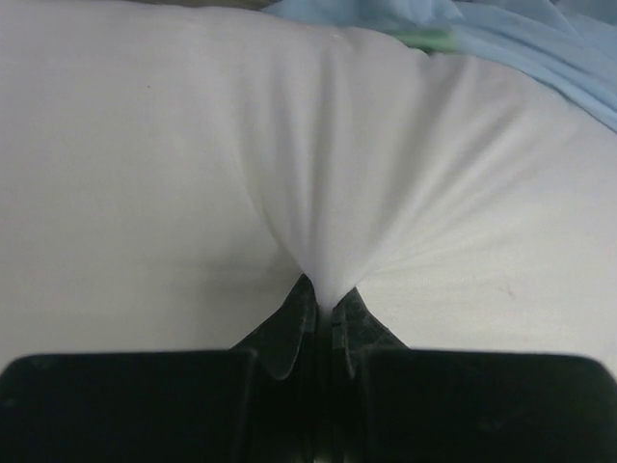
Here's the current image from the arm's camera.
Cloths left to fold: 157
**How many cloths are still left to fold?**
There are 157 cloths left to fold.

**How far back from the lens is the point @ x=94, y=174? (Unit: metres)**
0.176 metres

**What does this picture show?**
A black two-fingered gripper pinches a piece of white cloth into folds, with some light blue material at the top right.

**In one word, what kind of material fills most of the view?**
Fabric

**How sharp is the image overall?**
Slightly soft and grainy

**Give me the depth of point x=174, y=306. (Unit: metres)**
0.169 metres

